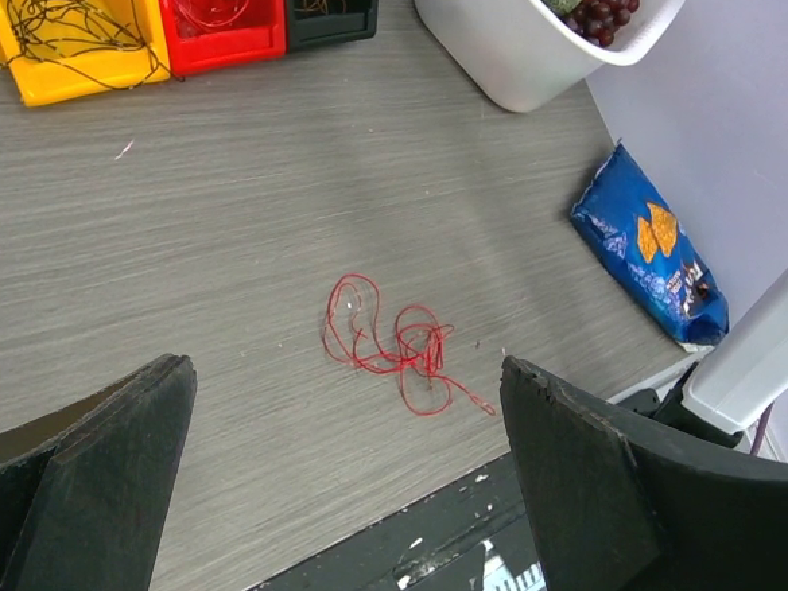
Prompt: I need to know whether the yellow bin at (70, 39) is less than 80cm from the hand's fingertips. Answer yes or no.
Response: yes

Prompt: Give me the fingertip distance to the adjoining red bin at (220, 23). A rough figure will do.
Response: 45cm

